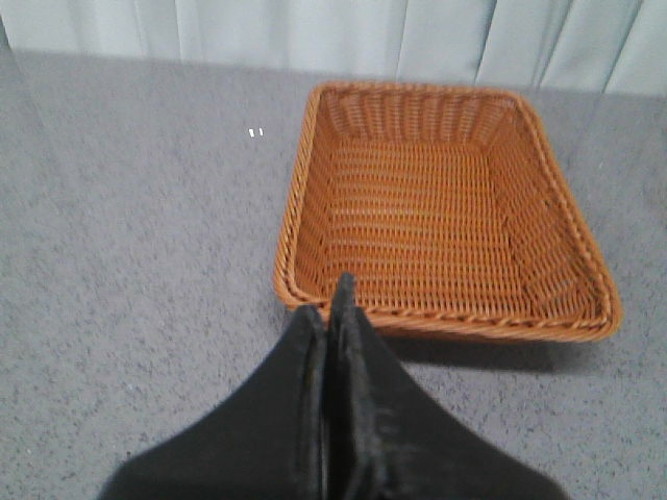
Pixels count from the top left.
Please tell me whether the point at (419, 58) or the point at (543, 444) is farther from the camera.
Answer: The point at (419, 58).
Find the depth of the point at (306, 421).
Answer: Approximately 7.4 centimeters.
Q: distance between the point at (285, 300) and the point at (191, 56)?
Answer: Approximately 53.1 centimeters.
In this picture, how far from the camera is the point at (36, 301)?
Answer: Approximately 41.7 centimeters.
Judging from the image, how far is the point at (306, 421) from the point at (419, 58)?
Answer: Approximately 71.7 centimeters.
Estimate how far from the lens the point at (191, 56) is.
Answer: Approximately 74.8 centimeters.
For the point at (285, 300) and the point at (356, 99), whose distance to the camera is larger?
Answer: The point at (356, 99).
Could you work out the distance between the point at (36, 301) and the point at (356, 99)?
Answer: Approximately 37.3 centimeters.
